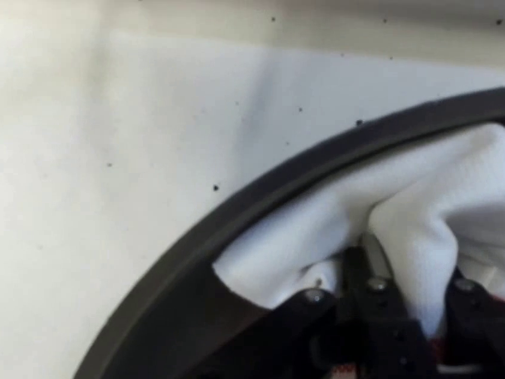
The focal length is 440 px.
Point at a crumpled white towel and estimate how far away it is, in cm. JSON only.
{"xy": [502, 185], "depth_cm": 13.0}
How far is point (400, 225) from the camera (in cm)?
13.6
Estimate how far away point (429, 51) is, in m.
0.162
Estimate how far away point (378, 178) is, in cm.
14.1
